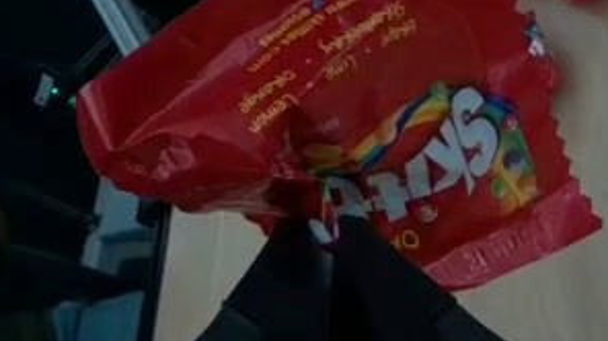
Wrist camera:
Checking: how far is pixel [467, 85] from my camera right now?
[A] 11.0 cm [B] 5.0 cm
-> A
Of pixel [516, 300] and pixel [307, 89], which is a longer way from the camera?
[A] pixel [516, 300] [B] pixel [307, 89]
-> A
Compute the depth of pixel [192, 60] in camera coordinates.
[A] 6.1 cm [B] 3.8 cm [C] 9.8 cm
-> C
